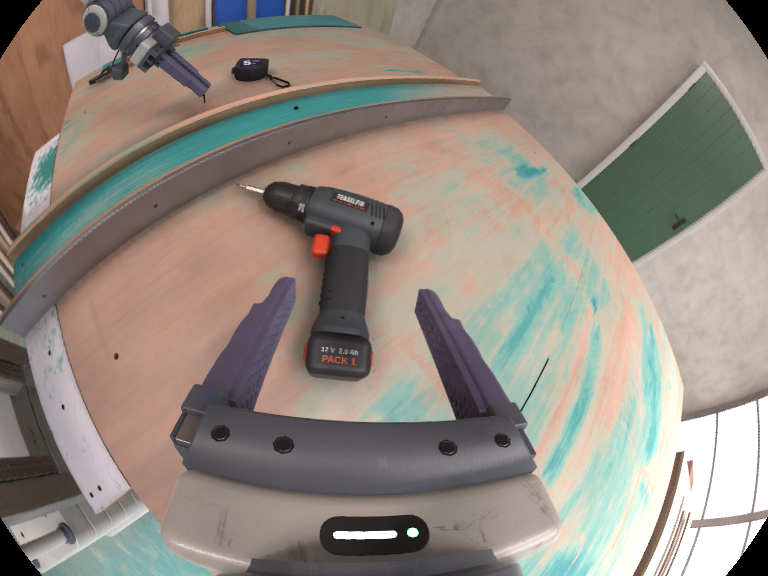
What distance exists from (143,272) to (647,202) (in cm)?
261.2

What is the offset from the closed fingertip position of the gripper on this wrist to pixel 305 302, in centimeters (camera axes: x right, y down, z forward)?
(-6.6, 1.1, 10.9)

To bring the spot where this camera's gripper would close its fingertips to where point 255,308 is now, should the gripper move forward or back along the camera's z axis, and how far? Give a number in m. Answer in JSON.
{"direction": "back", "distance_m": 0.050}

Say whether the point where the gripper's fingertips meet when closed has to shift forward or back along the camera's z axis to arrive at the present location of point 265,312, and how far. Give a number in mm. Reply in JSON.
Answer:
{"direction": "back", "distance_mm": 52}

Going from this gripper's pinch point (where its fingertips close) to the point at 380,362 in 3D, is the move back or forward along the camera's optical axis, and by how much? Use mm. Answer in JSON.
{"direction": "forward", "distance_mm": 109}

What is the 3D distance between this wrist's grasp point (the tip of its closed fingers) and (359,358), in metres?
0.07

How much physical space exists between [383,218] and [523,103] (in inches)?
93.23

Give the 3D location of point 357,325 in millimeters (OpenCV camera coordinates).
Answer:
(-23, 33, 233)

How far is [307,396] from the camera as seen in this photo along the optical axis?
0.24 metres

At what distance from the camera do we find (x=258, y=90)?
1.308 ft

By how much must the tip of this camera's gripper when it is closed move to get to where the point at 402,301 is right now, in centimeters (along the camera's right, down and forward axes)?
(3.9, 1.1, 14.7)

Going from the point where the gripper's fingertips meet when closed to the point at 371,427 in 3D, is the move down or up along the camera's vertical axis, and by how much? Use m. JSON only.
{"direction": "down", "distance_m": 0.028}

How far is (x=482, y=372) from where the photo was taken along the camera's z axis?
9.6 cm

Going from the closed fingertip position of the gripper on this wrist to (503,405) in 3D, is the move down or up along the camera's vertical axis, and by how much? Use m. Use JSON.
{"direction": "down", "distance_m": 0.035}

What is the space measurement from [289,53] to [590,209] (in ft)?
3.34

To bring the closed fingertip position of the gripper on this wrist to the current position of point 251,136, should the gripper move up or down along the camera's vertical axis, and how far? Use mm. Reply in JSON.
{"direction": "up", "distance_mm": 200}

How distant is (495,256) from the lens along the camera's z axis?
399mm

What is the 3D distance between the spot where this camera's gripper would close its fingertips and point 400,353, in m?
0.14

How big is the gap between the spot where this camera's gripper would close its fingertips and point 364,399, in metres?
0.14

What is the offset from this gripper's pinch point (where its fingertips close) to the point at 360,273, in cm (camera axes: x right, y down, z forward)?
(-0.6, -1.9, 9.1)
